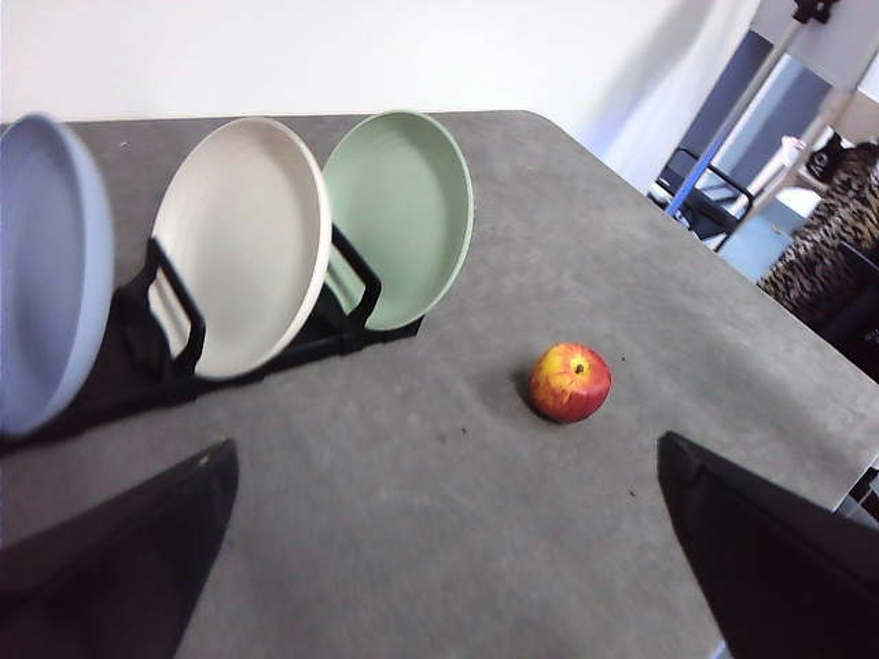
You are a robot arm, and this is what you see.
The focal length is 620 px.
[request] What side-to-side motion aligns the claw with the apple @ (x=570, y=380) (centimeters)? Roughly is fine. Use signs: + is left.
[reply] -11
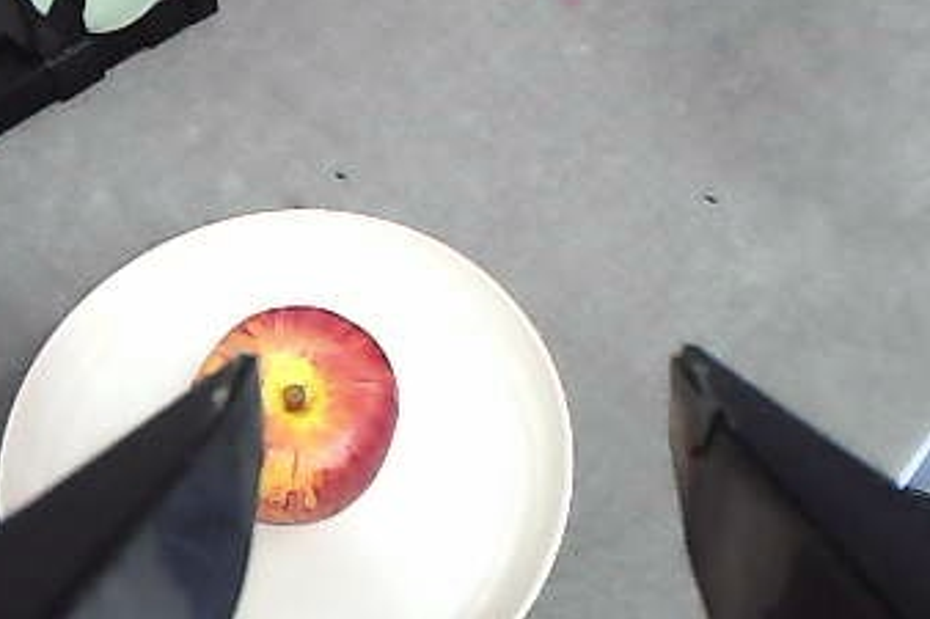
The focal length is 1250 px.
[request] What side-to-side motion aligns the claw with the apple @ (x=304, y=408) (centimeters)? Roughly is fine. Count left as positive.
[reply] +6
